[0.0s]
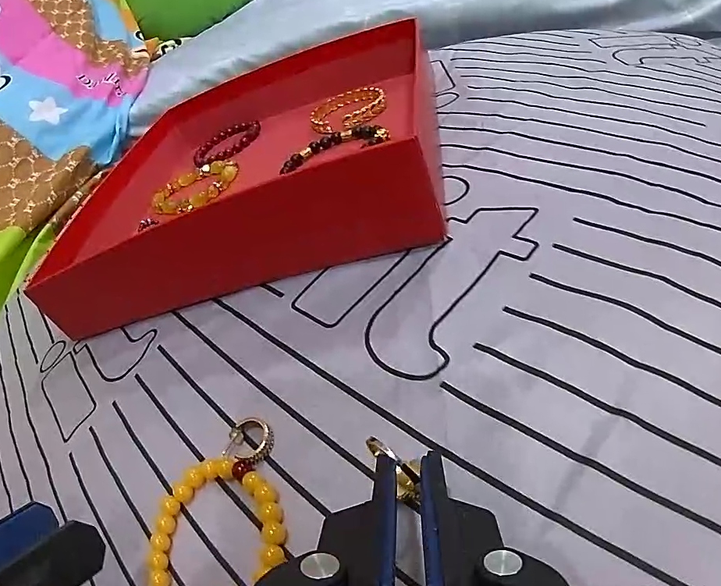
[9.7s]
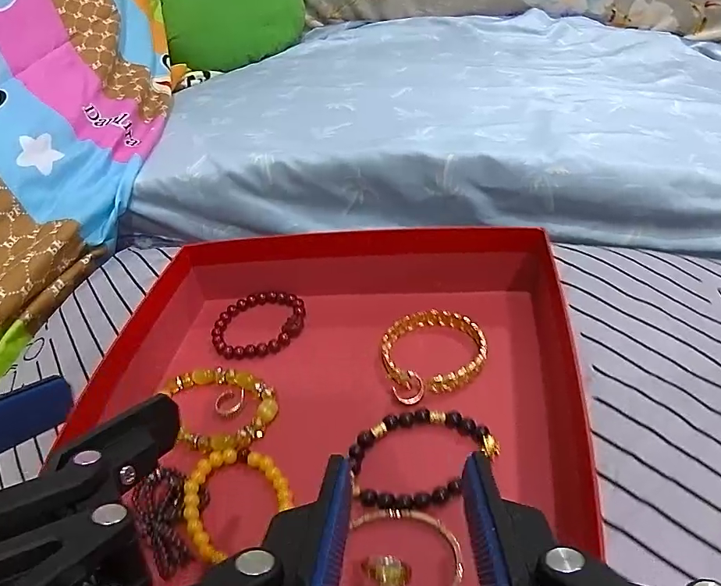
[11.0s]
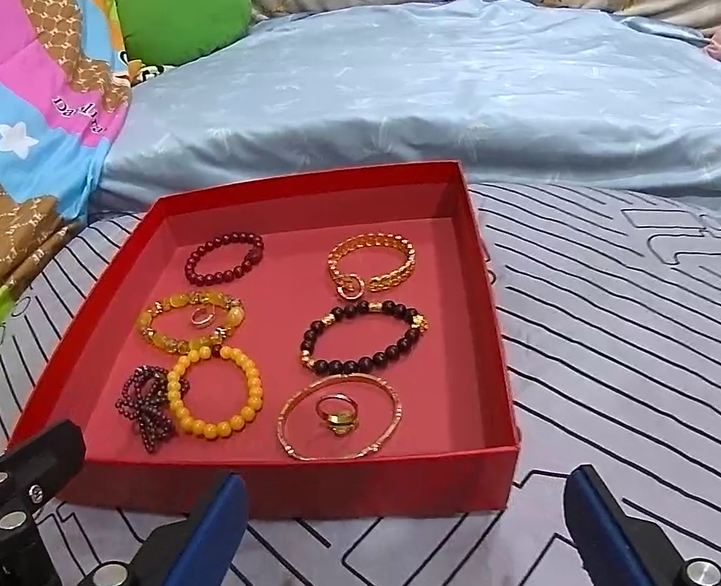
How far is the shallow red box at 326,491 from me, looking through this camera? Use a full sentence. The estimated depth of the shallow red box at 326,491 from the camera is 173mm.
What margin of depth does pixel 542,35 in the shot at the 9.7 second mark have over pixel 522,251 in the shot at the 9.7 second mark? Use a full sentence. Seen from the camera, pixel 542,35 in the shot at the 9.7 second mark lies further off than pixel 522,251 in the shot at the 9.7 second mark by about 525mm.
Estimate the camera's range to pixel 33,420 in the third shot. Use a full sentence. The estimated depth of pixel 33,420 in the third shot from the camera is 209mm.
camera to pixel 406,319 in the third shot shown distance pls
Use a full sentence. Pixel 406,319 in the third shot shown lies at roughly 279mm from the camera.
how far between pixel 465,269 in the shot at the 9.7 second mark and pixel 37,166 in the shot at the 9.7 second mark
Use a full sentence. From pixel 465,269 in the shot at the 9.7 second mark to pixel 37,166 in the shot at the 9.7 second mark it is 481mm.
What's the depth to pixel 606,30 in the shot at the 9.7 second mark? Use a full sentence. In camera coordinates, pixel 606,30 in the shot at the 9.7 second mark has a depth of 842mm.
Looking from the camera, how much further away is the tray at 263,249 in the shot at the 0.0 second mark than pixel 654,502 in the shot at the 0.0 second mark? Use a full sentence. Relative to pixel 654,502 in the shot at the 0.0 second mark, the tray at 263,249 in the shot at the 0.0 second mark is further back by 108mm.
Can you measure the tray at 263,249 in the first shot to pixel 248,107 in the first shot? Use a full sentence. The straight-line distance between the tray at 263,249 in the first shot and pixel 248,107 in the first shot is 249mm.
